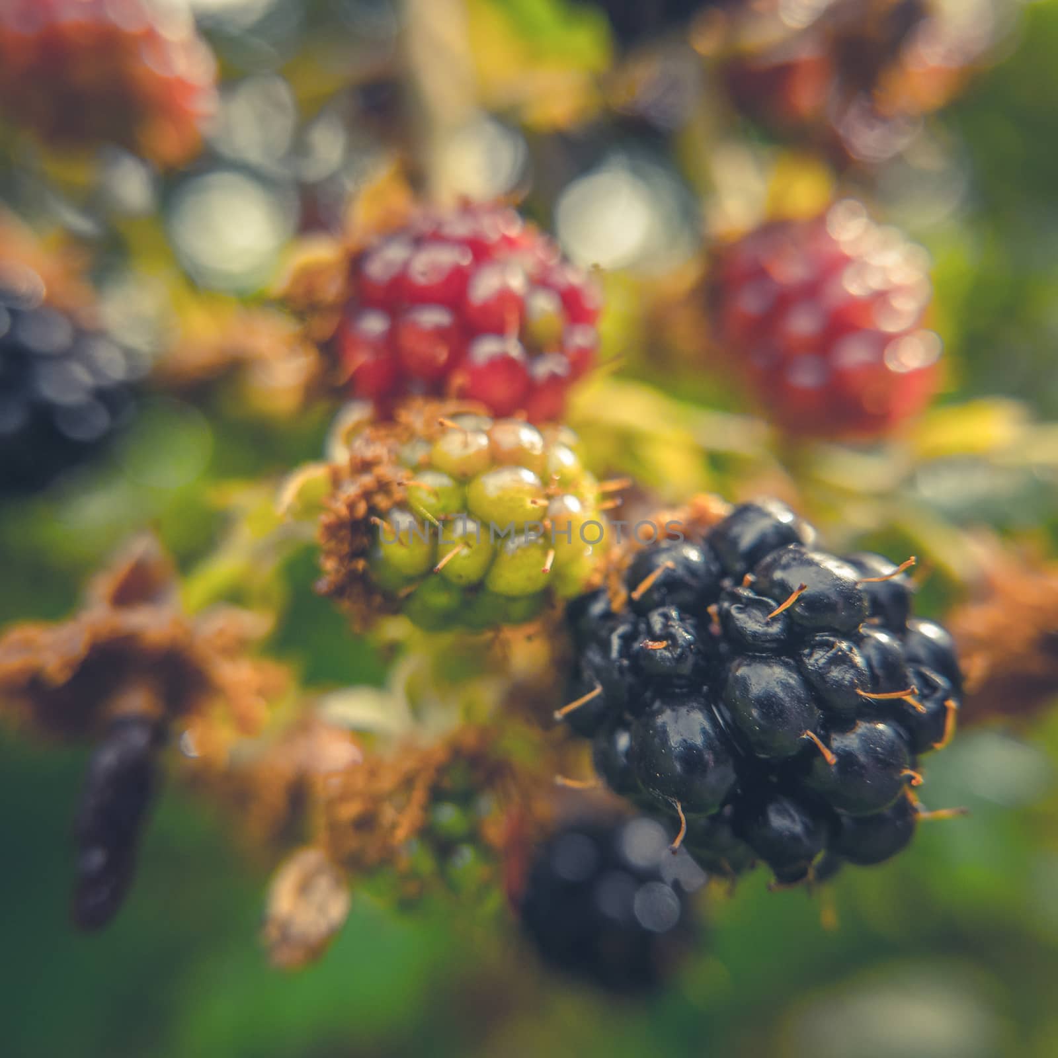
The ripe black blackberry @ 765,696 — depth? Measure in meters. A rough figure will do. 0.06 meters
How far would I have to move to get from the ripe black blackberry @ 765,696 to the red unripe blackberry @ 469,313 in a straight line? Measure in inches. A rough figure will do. 1 inch
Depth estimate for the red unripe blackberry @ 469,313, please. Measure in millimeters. 69 millimeters
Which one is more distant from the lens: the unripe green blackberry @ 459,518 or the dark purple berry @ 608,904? the dark purple berry
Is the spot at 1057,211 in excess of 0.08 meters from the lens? yep
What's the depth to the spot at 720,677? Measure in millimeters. 61 millimeters
